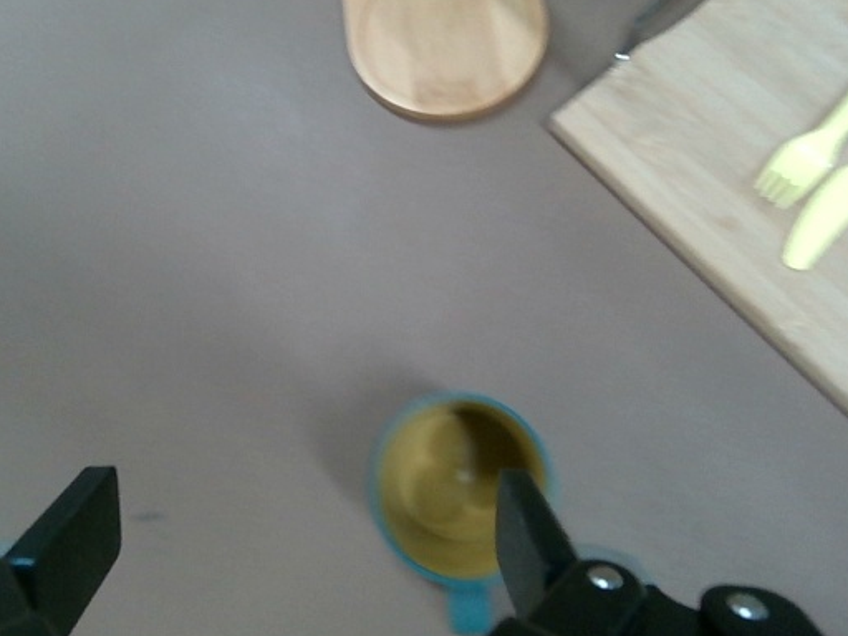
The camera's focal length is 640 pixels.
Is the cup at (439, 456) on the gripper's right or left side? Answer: right
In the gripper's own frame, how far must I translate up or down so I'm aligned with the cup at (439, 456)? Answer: Down: 0.066 m.
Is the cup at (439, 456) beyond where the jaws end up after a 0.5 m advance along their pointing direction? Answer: Nope.
